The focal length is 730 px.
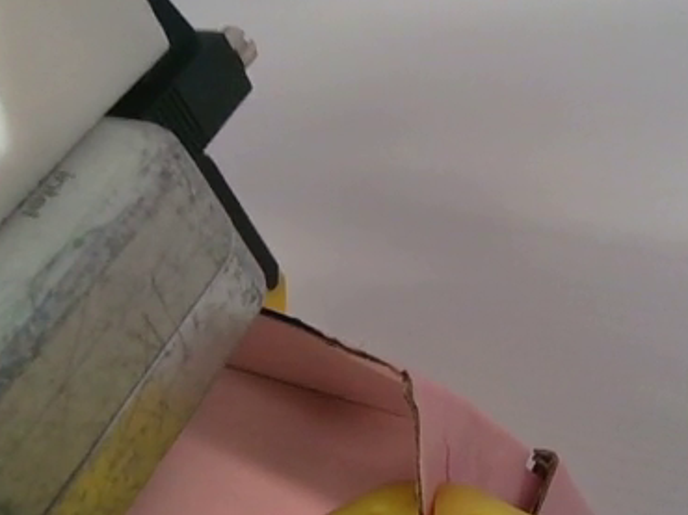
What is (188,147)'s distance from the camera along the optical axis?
0.084 metres

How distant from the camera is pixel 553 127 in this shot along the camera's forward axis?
315mm

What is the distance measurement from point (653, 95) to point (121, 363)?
0.930 feet

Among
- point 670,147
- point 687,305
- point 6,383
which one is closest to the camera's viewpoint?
point 6,383

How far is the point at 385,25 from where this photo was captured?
0.456 metres

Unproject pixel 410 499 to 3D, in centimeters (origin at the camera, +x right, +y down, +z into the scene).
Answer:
(0.8, 2.9, 8.7)

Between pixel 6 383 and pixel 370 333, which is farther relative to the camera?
pixel 370 333

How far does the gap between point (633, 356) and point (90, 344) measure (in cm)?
19.2

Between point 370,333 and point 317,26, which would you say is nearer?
point 370,333

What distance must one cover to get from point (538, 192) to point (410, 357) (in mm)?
88

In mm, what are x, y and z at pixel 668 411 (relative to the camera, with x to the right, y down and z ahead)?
(95, 46, 205)

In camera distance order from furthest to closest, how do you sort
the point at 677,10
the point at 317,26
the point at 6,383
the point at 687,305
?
the point at 317,26, the point at 677,10, the point at 687,305, the point at 6,383

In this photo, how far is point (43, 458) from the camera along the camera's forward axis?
0.068 metres

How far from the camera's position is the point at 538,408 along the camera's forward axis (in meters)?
0.227

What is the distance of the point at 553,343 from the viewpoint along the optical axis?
24.1cm

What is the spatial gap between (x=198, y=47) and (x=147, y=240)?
0.076ft

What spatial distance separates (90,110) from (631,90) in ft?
0.939

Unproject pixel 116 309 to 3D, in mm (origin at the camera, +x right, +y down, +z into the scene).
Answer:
(-22, 5, 72)

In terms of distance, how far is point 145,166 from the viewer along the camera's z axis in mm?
73

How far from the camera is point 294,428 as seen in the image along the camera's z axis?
108mm

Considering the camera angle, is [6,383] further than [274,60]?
No

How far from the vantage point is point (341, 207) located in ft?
1.146

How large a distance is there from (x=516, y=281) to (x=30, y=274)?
0.722ft
